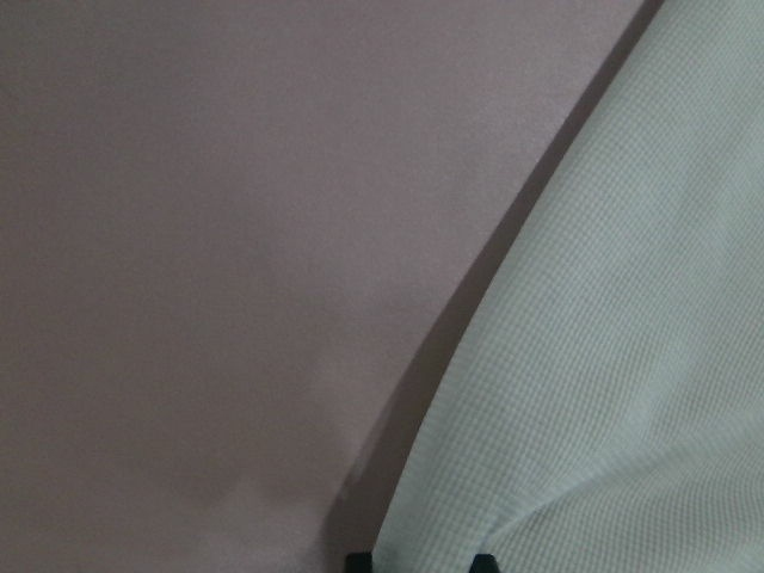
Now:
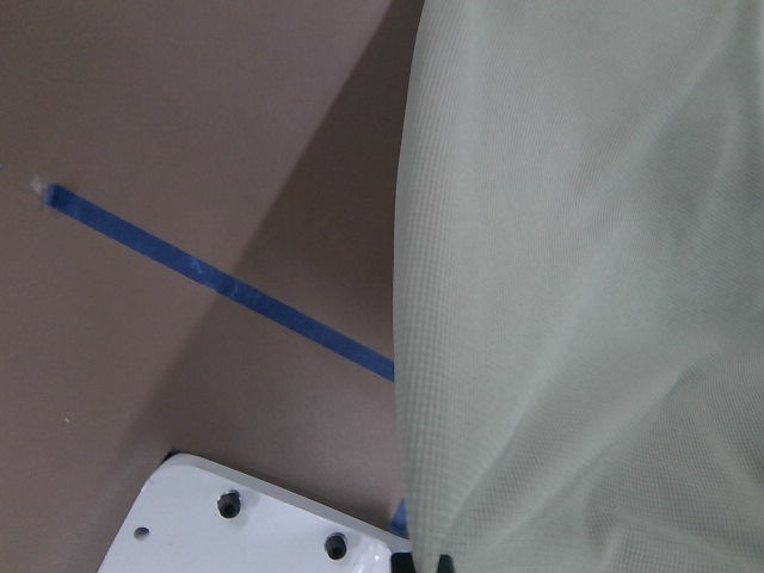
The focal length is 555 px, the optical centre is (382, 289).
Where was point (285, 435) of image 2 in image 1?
out of view
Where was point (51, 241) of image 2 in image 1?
out of view
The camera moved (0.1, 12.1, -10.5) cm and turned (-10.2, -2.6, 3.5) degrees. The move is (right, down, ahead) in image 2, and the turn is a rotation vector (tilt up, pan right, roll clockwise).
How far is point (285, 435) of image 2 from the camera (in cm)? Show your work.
Same point in image 1: out of view, so can't triangulate
Estimated depth ≈ 24.7 cm
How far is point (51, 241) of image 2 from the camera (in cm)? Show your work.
Same point in image 1: out of view, so can't triangulate
Estimated depth ≈ 22.1 cm
